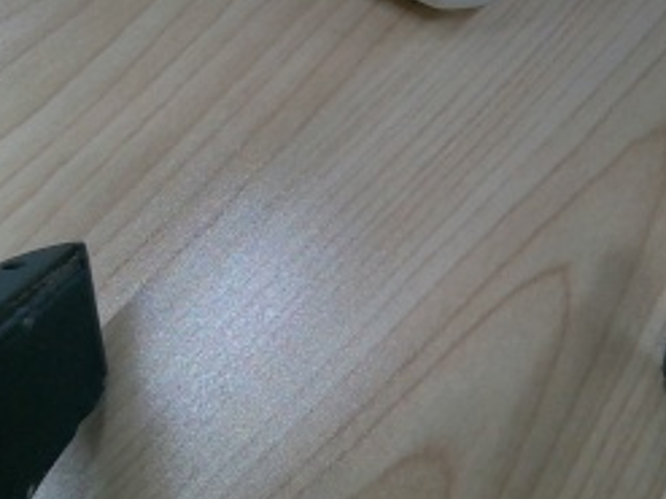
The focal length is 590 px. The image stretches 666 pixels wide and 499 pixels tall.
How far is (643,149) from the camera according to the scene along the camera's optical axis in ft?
0.38

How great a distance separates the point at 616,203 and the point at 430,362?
0.161 ft

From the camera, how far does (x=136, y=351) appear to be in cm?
10.0

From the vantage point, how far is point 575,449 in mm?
92

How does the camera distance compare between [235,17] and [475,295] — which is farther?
[235,17]

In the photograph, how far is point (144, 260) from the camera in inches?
4.22

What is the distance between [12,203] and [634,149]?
0.12 meters

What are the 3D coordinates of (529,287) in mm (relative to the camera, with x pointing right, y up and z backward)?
(36, -7, -104)

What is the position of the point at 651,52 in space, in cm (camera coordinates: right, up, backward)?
(7.0, 4.3, -12.8)

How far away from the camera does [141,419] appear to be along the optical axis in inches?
3.73

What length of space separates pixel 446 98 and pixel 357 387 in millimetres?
63

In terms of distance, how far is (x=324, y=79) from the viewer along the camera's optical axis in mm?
125

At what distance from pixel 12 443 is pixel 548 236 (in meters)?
0.09

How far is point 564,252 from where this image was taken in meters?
0.11

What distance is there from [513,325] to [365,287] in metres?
0.03

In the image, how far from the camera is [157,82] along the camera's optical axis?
125 millimetres

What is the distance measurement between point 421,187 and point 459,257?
1.6 cm

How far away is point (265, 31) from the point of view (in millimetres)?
131

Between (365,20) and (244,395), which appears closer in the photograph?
(244,395)

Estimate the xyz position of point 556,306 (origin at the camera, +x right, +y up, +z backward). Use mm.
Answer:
(40, -10, -103)
